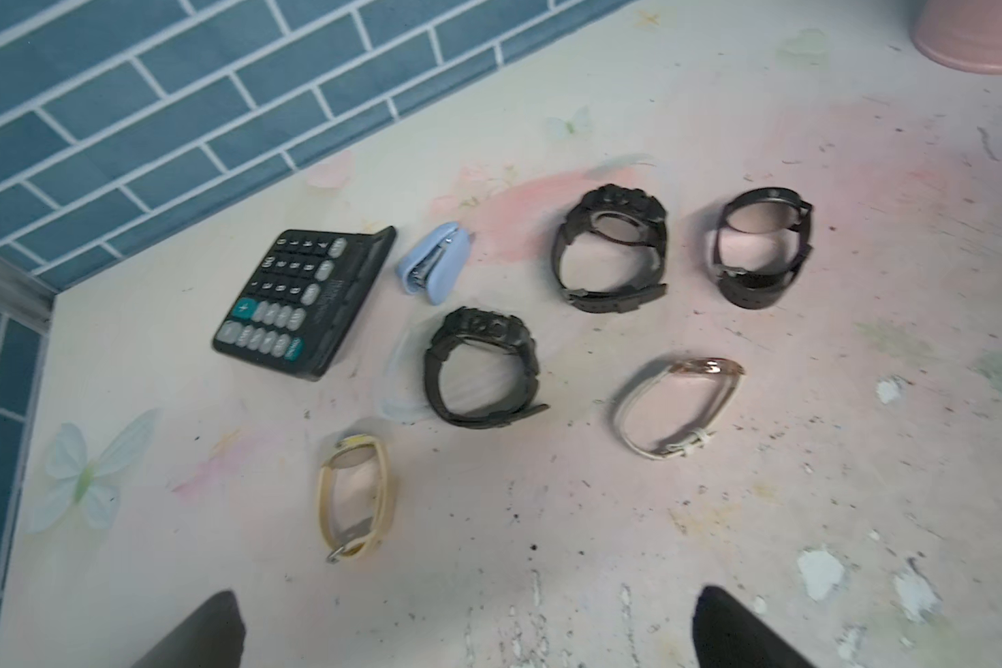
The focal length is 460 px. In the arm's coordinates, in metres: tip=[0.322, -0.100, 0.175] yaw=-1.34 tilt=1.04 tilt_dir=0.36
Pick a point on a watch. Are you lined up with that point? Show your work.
Watch: pixel (469, 324)
Spot straight below the gripper: (540, 620)
Offset right in the picture ~ -0.027 m
Offset up in the picture ~ 0.145 m
Picture right, in the arm's axes = (cos(yaw), sin(yaw)) = (cos(-1.34), sin(-1.34)) = (0.229, -0.973)
Picture up, in the arm's axes = (-sin(yaw), cos(yaw)) = (0.973, 0.229)
Move = offset right * picture right + offset up * picture up = -0.027 * (0.229, -0.973) + 0.145 * (0.973, 0.229) = (0.135, 0.059) m
New position = tip + move = (0.322, -0.100) + (0.135, 0.059) = (0.457, -0.041) m
Length of the move = sqrt(0.135**2 + 0.059**2) = 0.147 m
Lined up (within 0.02 m)? 0.147 >= 0.02, so no
